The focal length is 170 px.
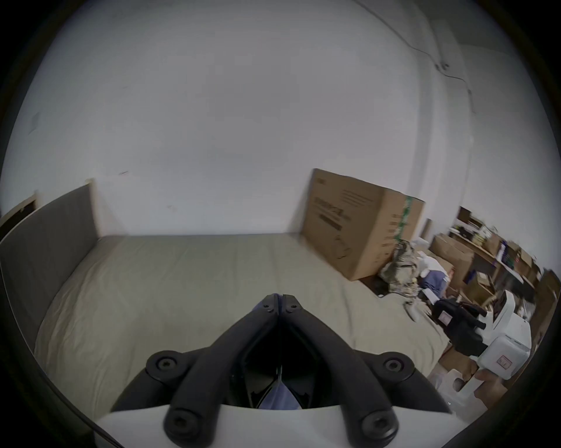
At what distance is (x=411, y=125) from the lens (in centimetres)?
71.6

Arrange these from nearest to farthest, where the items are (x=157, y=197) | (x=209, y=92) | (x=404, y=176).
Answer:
(x=209, y=92), (x=157, y=197), (x=404, y=176)

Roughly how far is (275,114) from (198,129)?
0.32 meters

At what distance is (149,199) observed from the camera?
611mm

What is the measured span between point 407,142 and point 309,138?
693mm

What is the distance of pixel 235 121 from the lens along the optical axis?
575 mm

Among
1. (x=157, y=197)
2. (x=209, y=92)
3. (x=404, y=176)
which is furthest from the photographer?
(x=404, y=176)

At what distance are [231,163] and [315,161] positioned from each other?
378 mm

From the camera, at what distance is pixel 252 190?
72.0cm

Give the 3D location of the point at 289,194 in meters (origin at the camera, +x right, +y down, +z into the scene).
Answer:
(0.042, -0.140, 0.770)

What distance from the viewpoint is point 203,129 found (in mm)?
558

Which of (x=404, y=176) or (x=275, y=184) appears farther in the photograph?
(x=404, y=176)

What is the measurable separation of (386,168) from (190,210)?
42.65 inches

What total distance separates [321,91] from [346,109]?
0.15m

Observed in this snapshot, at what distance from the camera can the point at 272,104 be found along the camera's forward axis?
57.6cm

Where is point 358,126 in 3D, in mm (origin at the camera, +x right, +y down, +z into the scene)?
(388, -493, 682)

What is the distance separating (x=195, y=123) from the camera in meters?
0.54

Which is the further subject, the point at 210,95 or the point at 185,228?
the point at 185,228

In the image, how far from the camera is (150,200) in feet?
2.01

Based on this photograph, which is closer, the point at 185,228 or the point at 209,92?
the point at 209,92

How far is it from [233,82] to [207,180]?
1.432ft

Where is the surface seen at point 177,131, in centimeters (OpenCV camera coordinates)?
(-42.9, -38.9, 53.0)

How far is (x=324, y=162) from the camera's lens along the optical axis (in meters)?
0.73
